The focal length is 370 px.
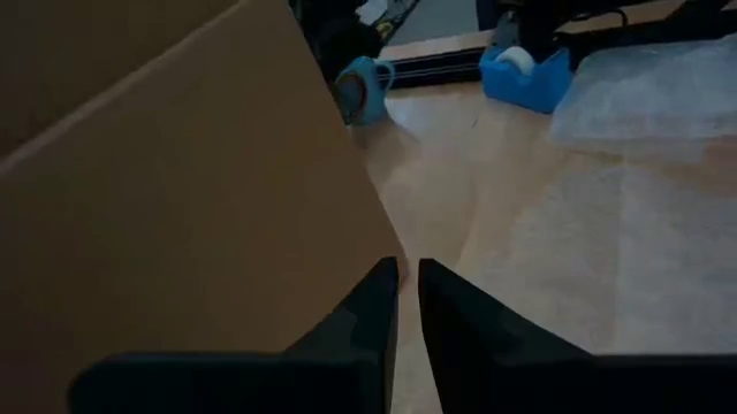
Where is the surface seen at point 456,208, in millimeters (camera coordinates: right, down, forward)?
(93, -2, 406)

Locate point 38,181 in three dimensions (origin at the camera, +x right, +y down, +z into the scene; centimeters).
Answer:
(-12.2, -1.1, 13.5)

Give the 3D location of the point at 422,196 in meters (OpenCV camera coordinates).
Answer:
(0.059, -0.017, 0.439)

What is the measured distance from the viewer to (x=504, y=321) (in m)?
0.068

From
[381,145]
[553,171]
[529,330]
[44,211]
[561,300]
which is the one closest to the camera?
[529,330]

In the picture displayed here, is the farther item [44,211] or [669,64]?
[669,64]

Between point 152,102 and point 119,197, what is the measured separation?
0.142ft

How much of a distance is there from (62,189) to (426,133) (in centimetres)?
44.4

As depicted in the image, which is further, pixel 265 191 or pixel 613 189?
pixel 613 189

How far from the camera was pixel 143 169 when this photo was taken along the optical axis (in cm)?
16.2

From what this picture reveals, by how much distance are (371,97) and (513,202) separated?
29.6 cm

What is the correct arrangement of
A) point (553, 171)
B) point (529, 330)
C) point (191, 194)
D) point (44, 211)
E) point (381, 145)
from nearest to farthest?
point (529, 330) → point (44, 211) → point (191, 194) → point (553, 171) → point (381, 145)

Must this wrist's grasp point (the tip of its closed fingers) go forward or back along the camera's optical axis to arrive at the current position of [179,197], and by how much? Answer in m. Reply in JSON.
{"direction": "forward", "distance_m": 0.065}

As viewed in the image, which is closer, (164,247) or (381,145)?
(164,247)

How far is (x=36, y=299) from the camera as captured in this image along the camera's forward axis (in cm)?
14.0

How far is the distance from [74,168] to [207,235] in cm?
6.3

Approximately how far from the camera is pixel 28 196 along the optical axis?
0.134 meters

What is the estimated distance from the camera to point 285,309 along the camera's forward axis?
0.235m

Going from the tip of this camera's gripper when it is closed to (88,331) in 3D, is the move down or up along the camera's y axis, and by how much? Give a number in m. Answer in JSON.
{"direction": "down", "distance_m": 0.032}

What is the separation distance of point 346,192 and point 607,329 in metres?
0.217

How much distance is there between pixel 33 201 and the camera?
135mm

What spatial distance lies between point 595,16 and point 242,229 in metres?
0.622

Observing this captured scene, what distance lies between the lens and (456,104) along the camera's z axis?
0.552 m

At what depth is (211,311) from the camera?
19.5 centimetres

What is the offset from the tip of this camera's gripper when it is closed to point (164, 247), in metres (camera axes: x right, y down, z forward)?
(-0.107, -0.002, 0.063)

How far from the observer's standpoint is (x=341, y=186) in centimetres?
26.6

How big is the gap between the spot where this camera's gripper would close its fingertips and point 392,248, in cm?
22.3
